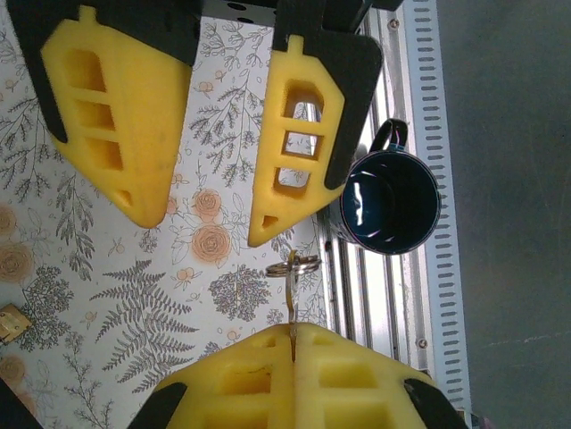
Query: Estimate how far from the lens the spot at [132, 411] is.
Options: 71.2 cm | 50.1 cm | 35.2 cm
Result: 35.2 cm
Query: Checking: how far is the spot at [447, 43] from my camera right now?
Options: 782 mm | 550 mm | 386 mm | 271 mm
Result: 386 mm
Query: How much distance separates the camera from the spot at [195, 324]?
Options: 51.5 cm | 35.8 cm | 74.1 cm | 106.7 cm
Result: 35.8 cm
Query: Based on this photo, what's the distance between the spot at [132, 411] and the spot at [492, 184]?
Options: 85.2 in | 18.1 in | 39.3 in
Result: 18.1 in
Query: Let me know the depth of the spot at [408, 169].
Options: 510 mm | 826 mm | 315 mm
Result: 315 mm
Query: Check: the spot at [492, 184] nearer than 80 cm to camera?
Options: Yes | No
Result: Yes
